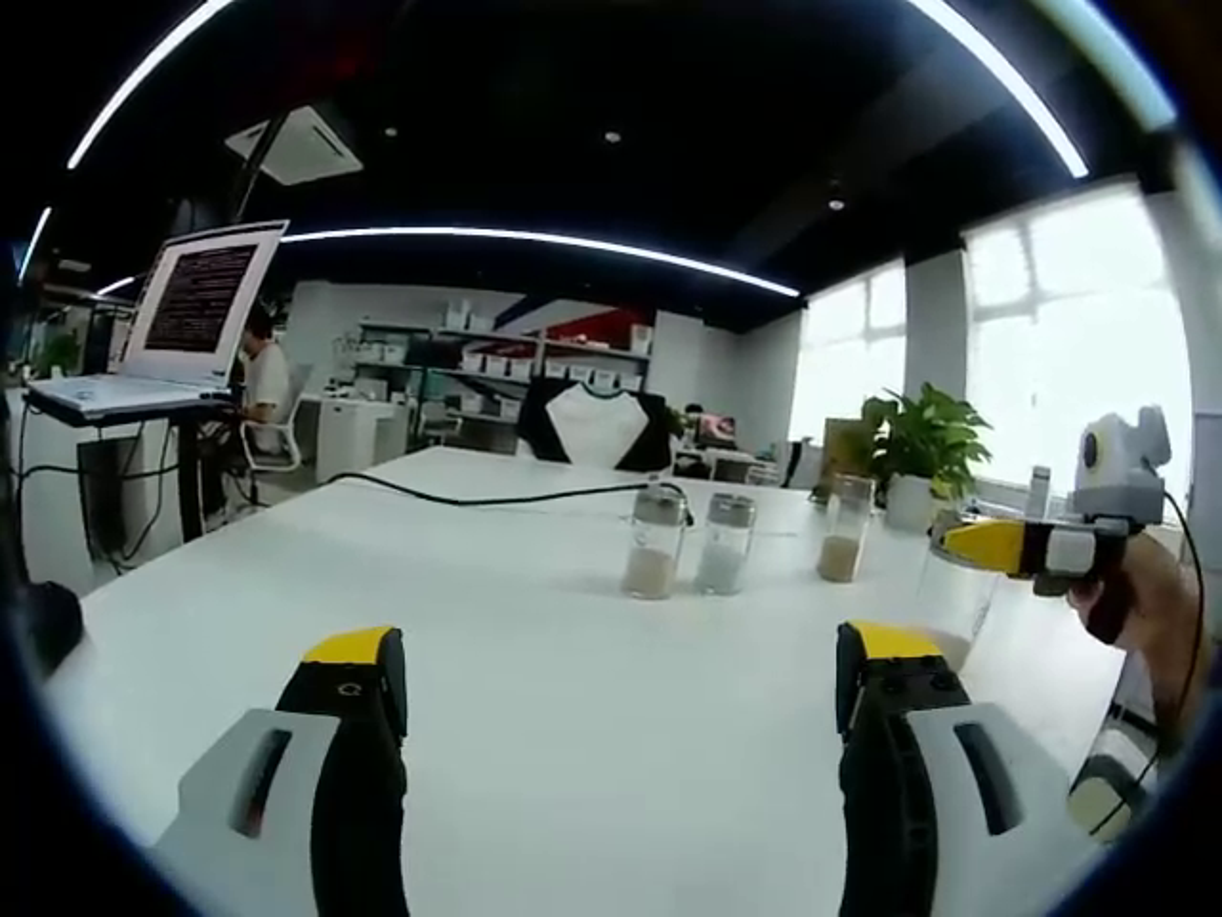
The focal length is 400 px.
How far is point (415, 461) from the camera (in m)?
0.77
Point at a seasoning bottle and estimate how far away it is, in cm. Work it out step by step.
Location: (659, 511)
Endpoints: (632, 539), (680, 547)
Apparent span = √((680 − 632)² + (547 − 539)²) = 49 px
Real span ≈ 4.2 cm
Distance from the camera = focal length × real span ÷ apparent span = 400 × 4.2 ÷ 49 = 34.3 cm
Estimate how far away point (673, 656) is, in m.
0.24
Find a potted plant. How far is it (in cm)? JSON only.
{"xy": [927, 438], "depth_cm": 76.0}
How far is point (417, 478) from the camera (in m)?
0.62
